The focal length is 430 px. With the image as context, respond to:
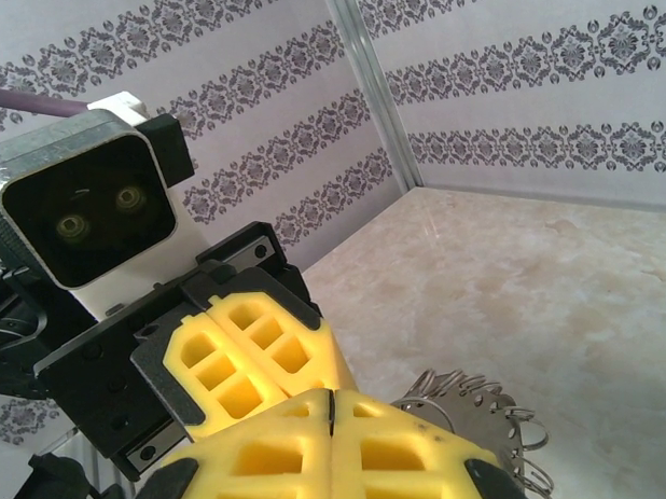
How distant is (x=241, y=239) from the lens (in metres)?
0.183

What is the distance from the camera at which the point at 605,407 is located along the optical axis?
366 millimetres

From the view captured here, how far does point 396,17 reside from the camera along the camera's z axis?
741 mm

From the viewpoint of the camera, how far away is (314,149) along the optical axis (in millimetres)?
841

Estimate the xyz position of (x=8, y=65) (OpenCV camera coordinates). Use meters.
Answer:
(-0.445, -0.253, 0.575)

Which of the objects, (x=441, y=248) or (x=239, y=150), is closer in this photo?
(x=441, y=248)

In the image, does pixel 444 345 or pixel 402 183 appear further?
pixel 402 183

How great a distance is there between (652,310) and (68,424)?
33.23 inches

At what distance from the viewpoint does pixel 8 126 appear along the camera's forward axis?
23.13 inches

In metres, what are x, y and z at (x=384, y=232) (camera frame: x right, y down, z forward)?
(0.098, -0.033, 0.815)

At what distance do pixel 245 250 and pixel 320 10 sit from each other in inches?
29.63

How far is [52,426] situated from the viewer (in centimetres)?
68.5

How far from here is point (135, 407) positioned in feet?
0.502

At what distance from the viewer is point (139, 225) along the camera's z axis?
0.138m

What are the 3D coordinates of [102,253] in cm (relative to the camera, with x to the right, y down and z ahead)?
(-7.3, 0.1, 13.2)

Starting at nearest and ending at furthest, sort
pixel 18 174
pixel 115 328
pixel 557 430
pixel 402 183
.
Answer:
1. pixel 18 174
2. pixel 115 328
3. pixel 557 430
4. pixel 402 183

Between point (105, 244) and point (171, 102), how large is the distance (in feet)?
2.093

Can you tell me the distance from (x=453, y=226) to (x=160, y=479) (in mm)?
704

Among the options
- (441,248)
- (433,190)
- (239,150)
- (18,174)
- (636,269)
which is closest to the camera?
(18,174)

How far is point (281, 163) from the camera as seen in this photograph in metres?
0.811

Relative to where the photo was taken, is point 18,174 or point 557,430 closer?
point 18,174

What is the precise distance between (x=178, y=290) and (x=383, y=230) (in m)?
0.685

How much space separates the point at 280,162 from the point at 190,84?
206mm
